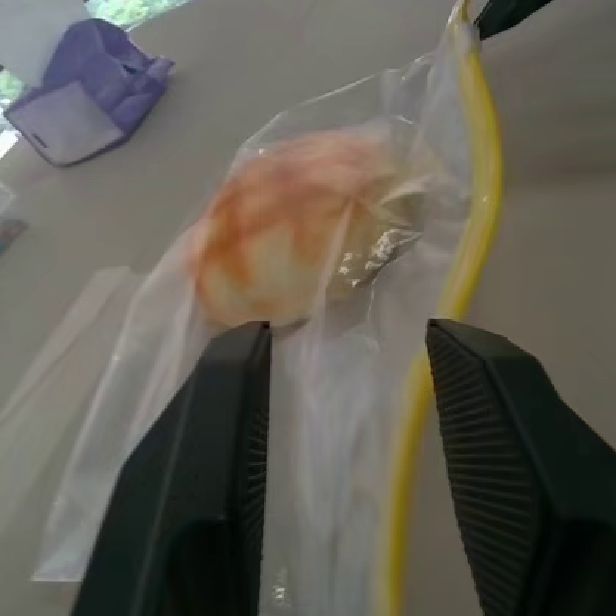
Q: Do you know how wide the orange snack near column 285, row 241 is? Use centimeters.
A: Approximately 8.6 cm
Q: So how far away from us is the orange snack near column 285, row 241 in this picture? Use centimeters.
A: Approximately 20.8 cm
